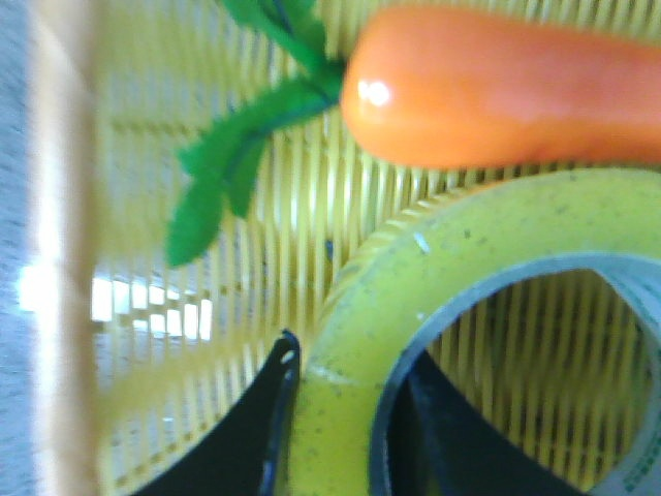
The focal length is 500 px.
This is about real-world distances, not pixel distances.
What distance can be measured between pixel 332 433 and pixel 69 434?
71mm

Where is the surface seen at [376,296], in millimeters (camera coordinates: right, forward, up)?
(7, 87, -10)

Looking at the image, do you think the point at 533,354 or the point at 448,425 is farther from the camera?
the point at 533,354

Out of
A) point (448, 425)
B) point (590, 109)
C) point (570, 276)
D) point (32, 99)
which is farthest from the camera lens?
point (570, 276)

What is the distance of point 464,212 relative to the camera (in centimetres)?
8.5

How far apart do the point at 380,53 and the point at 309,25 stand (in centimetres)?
2.5

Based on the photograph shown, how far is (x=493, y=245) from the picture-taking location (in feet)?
0.281

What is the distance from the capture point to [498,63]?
126mm

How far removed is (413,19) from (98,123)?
0.080 metres

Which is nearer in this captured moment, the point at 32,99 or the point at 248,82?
the point at 32,99

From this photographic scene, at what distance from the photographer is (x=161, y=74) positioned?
12.6 cm

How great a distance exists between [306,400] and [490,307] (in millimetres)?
98

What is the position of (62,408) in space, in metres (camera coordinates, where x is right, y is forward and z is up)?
(-0.063, 0.118, -0.040)

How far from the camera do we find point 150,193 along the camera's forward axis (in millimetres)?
128

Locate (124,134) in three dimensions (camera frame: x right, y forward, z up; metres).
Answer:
(-0.050, 0.121, 0.024)

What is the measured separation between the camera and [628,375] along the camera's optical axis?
0.167 meters

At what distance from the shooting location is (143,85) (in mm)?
123

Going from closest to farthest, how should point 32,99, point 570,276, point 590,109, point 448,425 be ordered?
point 448,425 → point 32,99 → point 590,109 → point 570,276

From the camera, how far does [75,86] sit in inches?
4.40

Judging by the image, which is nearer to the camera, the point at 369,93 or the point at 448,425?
the point at 448,425

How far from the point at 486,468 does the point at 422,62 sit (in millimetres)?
94

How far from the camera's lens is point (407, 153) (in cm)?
14.2

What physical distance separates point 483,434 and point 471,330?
97 millimetres
